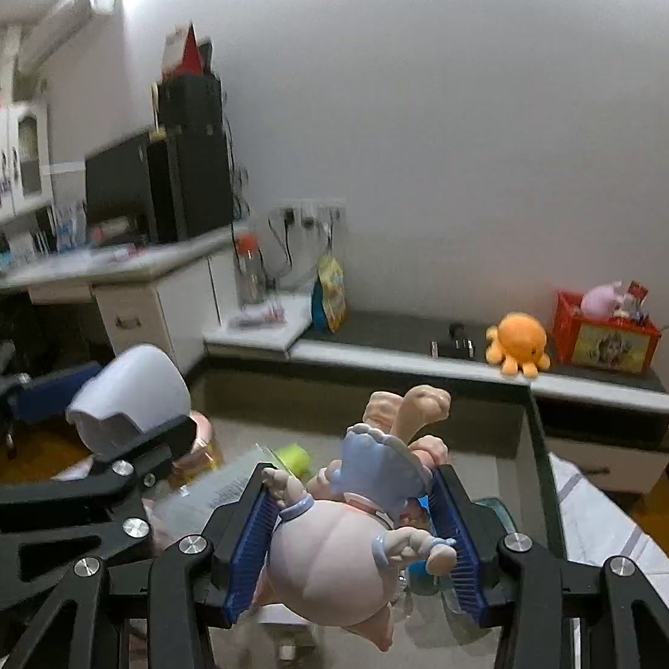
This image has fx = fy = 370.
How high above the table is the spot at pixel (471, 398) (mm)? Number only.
35
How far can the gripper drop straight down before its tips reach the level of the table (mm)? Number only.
100
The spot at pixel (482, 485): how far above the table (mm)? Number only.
0
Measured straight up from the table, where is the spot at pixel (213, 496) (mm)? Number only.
44
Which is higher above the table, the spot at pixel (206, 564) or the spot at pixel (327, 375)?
spot at pixel (206, 564)
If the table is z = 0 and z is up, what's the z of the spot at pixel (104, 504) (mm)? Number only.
119
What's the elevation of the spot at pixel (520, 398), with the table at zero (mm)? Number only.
40
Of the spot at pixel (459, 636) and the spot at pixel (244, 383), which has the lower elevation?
spot at pixel (459, 636)
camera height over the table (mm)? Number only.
201
